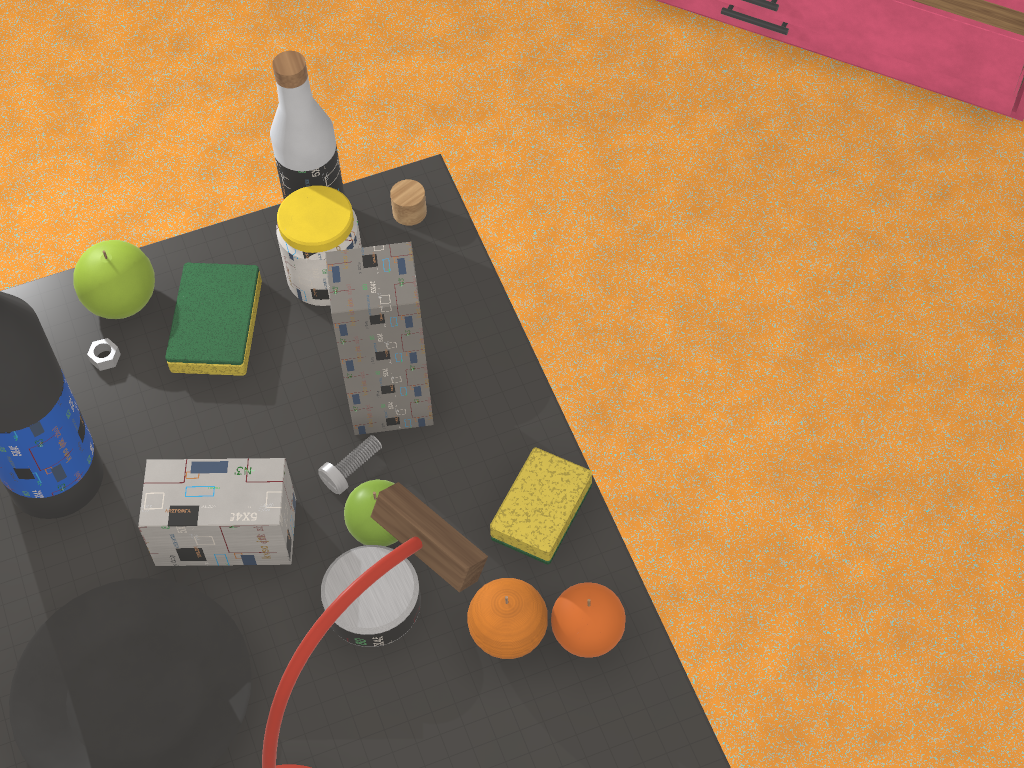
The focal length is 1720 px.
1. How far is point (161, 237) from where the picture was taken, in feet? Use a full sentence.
The range from the camera to point (161, 237) is 8.5ft.
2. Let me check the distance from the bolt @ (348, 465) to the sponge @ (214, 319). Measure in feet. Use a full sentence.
The 3D distance between the bolt @ (348, 465) and the sponge @ (214, 319) comes to 0.7ft.
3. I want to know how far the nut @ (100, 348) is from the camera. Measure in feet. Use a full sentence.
The camera is separated from the nut @ (100, 348) by 5.4ft.
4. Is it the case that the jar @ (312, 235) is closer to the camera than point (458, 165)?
yep
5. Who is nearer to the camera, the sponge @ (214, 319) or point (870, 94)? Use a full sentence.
Of the sponge @ (214, 319) and point (870, 94), the lower depth value goes to the sponge @ (214, 319).
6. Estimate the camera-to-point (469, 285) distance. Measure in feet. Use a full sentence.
In camera coordinates, point (469, 285) has a depth of 5.6ft.
